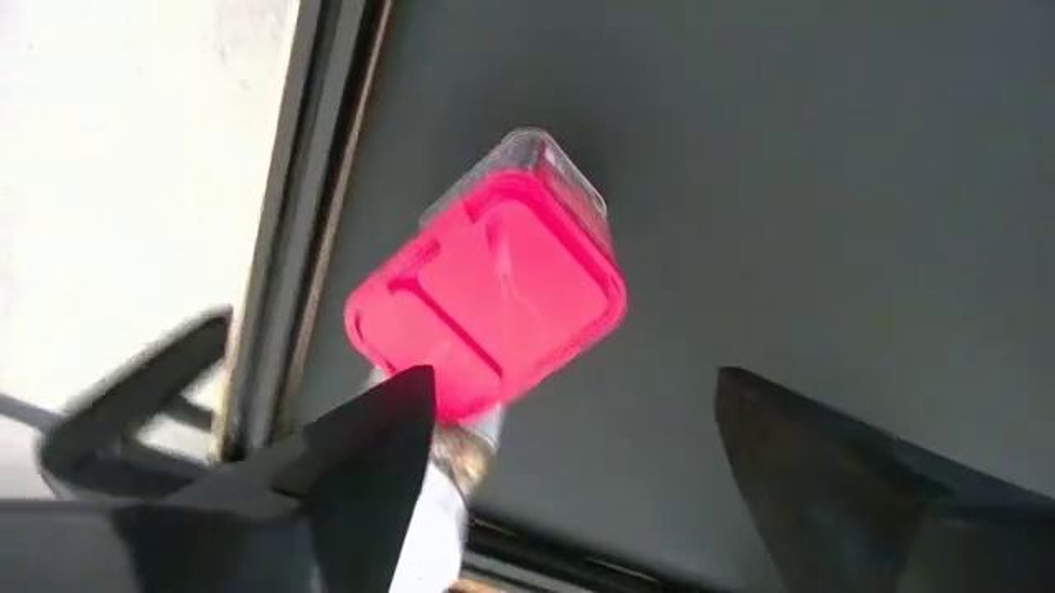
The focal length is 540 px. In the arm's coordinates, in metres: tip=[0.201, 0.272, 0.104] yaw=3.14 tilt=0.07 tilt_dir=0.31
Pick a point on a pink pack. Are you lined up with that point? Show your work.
Pink pack: at (487, 297)
Spot straight below the gripper: (579, 340)
Error right in the picture ~ -0.023 m
Error up in the picture ~ 0.012 m
Picture right, in the arm's axes = (cos(yaw), sin(yaw)) = (cos(3.14), sin(3.14)) = (-1.000, 0.002)
Picture up, in the arm's axes = (-sin(yaw), cos(yaw)) = (-0.002, -1.000)
Move = error right * picture right + error up * picture up = -0.023 * (-1.000, 0.002) + 0.012 * (-0.002, -1.000) = (0.023, -0.012) m
New position = tip + move = (0.201, 0.272) + (0.023, -0.012) = (0.224, 0.260) m
Distance to move = sqrt(0.023**2 + (-0.012)**2) = 0.026 m
Lined up (within 0.02 m)? 0.026 >= 0.02, so no
